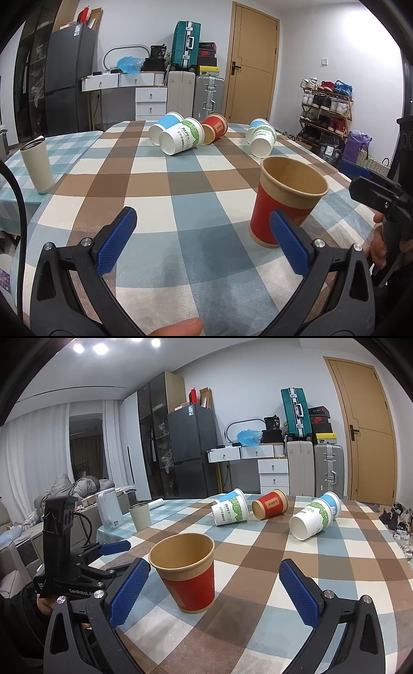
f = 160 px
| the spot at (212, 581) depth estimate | 0.2 m |
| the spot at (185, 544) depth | 0.2 m |
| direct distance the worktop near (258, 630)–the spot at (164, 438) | 3.3 m |
